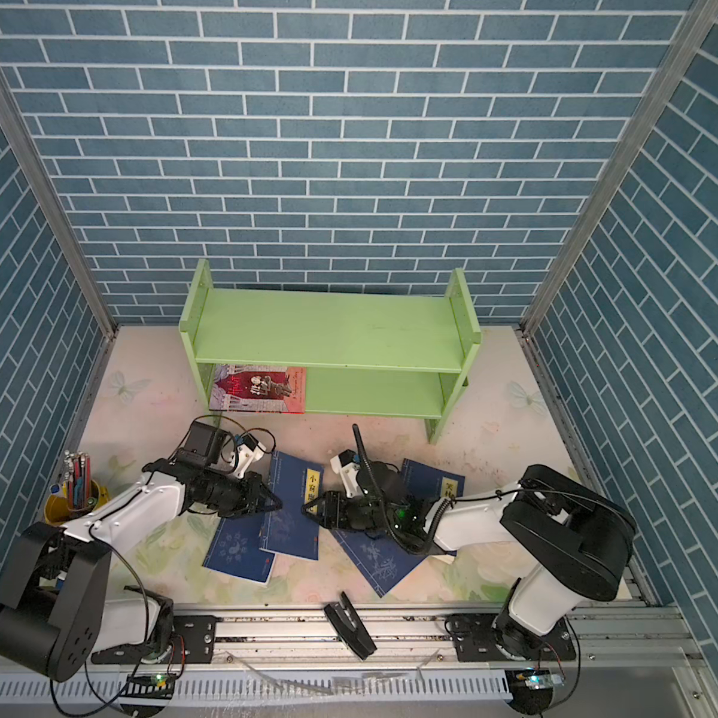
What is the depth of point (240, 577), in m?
0.807
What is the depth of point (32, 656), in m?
0.410
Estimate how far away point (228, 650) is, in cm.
74.7
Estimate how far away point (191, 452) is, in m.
0.716
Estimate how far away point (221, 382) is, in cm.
95.7
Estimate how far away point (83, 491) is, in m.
0.809
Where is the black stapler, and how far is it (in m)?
(346, 621), 0.760 m
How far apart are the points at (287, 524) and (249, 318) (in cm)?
40.4
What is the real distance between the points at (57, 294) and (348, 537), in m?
0.851
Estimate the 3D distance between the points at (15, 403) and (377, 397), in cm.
73.0
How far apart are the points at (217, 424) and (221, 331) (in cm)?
28.1
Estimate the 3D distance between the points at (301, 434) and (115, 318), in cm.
67.1
